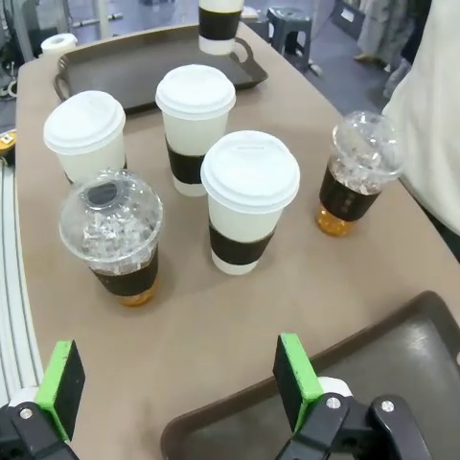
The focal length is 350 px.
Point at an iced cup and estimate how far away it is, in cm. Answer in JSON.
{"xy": [112, 211], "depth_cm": 25.8}
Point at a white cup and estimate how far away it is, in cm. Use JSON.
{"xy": [250, 174], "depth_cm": 29.2}
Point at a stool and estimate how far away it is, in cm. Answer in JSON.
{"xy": [288, 21], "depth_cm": 199.1}
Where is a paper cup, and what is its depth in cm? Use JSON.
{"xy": [195, 95], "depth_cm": 34.9}
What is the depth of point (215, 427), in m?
0.328
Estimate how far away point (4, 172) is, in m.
0.688
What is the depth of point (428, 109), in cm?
47.3
